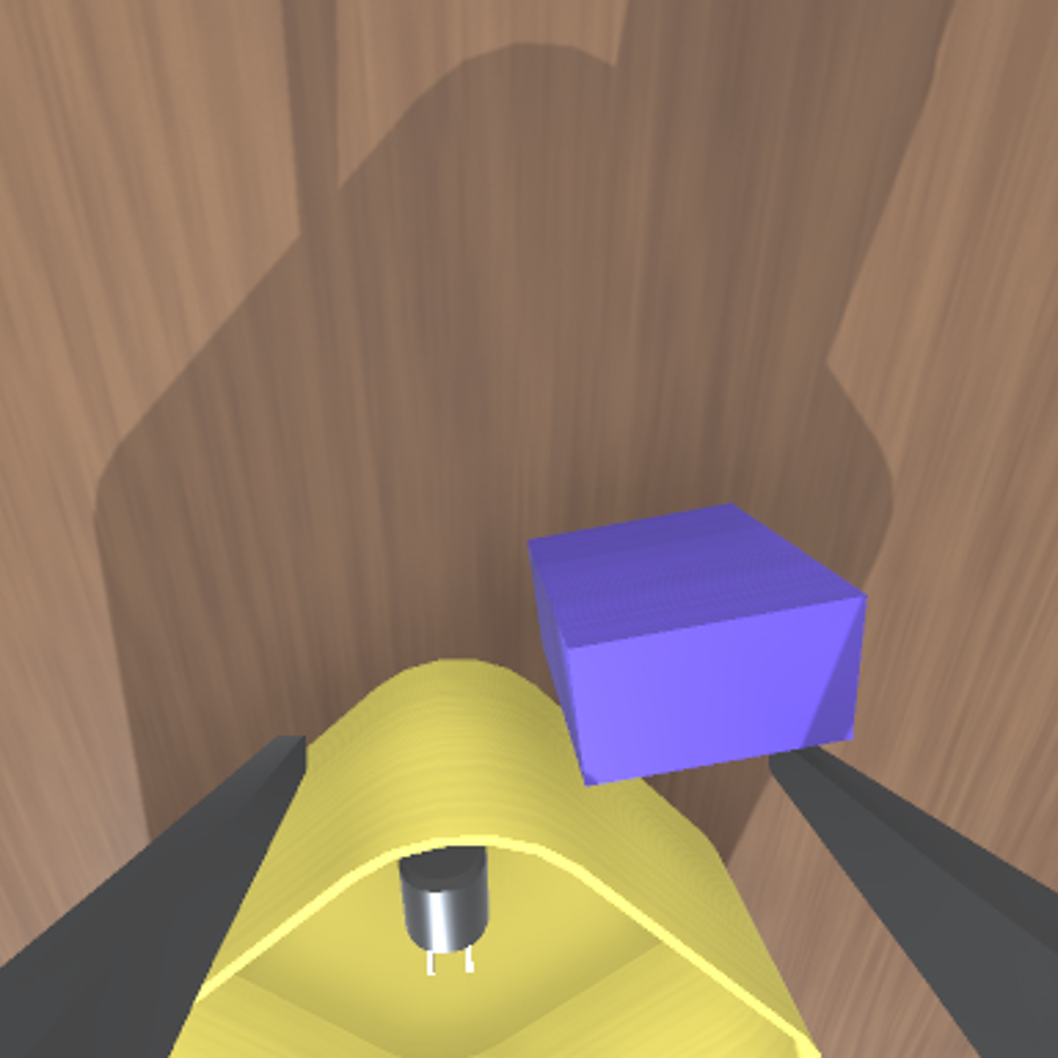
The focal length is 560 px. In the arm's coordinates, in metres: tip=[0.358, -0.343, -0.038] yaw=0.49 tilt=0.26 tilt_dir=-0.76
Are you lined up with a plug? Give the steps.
Plug: pixel (444, 899)
Going straight down, the gripper lands at: (515, 656)
Error right in the picture ~ -0.024 m
Error up in the picture ~ -0.061 m
Picture right, in the arm's axes = (cos(yaw), sin(yaw)) = (cos(0.49), sin(0.49)) = (0.882, 0.471)
Picture up, in the arm's axes = (-sin(yaw), cos(yaw)) = (-0.471, 0.882)
Move = error right * picture right + error up * picture up = -0.024 * (0.882, 0.471) + (-0.061) * (-0.471, 0.882) = (0.008, -0.065) m
Target = tip + move = (0.358, -0.343) + (0.008, -0.065) = (0.366, -0.408) m
Distance to move = sqrt(0.008**2 + (-0.065)**2) = 0.065 m
Lined up (within 0.02 m)? 0.065 >= 0.02, so no
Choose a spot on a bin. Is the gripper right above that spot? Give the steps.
Bin: pixel (544, 932)
Going straight down, the gripper lands at: (515, 656)
Error right in the picture ~ 0.012 m
Error up in the picture ~ -0.123 m
Picture right, in the arm's axes = (cos(yaw), sin(yaw)) = (cos(0.49), sin(0.49)) = (0.882, 0.471)
Picture up, in the arm's axes = (-sin(yaw), cos(yaw)) = (-0.471, 0.882)
Move = error right * picture right + error up * picture up = 0.012 * (0.882, 0.471) + (-0.123) * (-0.471, 0.882) = (0.069, -0.103) m
Target = tip + move = (0.358, -0.343) + (0.069, -0.103) = (0.427, -0.446) m
Distance to move = sqrt(0.069**2 + (-0.103)**2) = 0.124 m
Lined up (within 0.02 m)? 0.124 >= 0.02, so no
